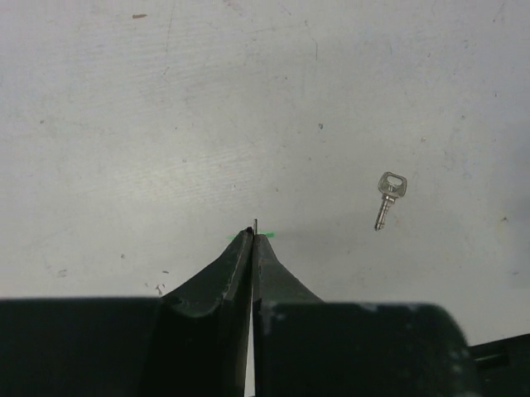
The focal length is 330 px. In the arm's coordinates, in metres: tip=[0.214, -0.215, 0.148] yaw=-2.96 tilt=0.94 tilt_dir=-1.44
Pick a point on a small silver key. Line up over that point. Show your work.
Small silver key: at (392, 185)
Going straight down, the gripper lands at: (247, 230)
Error right in the picture ≈ 0.130 m
Error up in the picture ≈ 0.041 m
Picture right, in the arm's axes = (cos(yaw), sin(yaw)) = (cos(-2.96), sin(-2.96)) = (-0.984, -0.181)
Picture up, in the arm's axes = (-sin(yaw), cos(yaw)) = (0.181, -0.984)
Move = error right × picture right + error up × picture up = 0.130 × (-0.984, -0.181) + 0.041 × (0.181, -0.984) = (-0.120, -0.064) m
Target = tip + move = (0.214, -0.215) + (-0.120, -0.064) = (0.094, -0.279) m
Length of the move = √((-0.120)² + (-0.064)²) = 0.136 m
Lined up already (within 0.02 m)? 0.136 ≥ 0.02, so no
